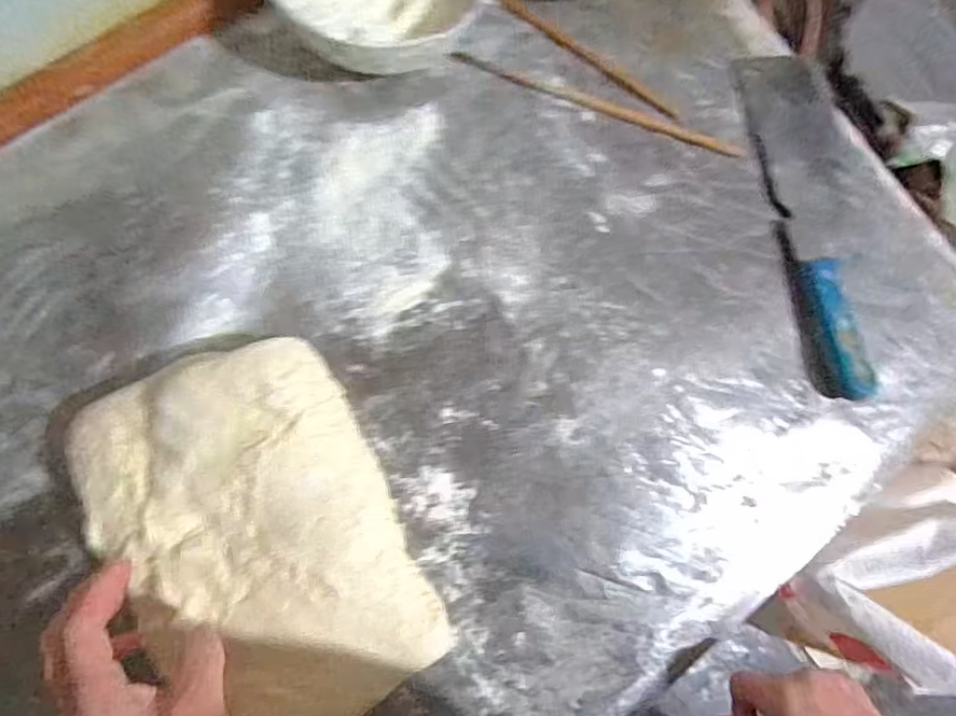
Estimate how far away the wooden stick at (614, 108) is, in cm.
49.2
